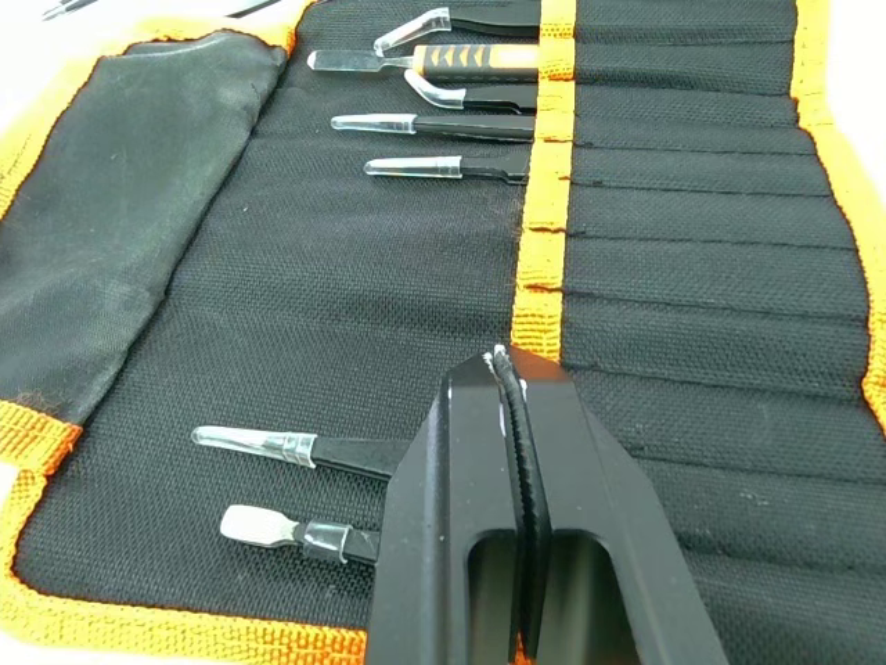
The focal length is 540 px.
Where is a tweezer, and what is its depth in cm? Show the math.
Position in the image: (493, 128)
Edge pixels: (337, 116), (533, 130)
Size in pixels = √((533 − 337)² + (130 − 116)²) = 196 px
Physical size ≈ 5.9 cm
Depth = focal length × physical size / size in pixels = 540 × 5.9 / 196 = 16.3 cm
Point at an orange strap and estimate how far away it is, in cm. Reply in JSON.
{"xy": [856, 197], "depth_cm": 12.8}
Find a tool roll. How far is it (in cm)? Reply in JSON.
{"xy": [211, 269], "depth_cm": 13.4}
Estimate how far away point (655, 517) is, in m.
0.062
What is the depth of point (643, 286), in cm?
11.9
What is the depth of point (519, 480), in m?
0.066
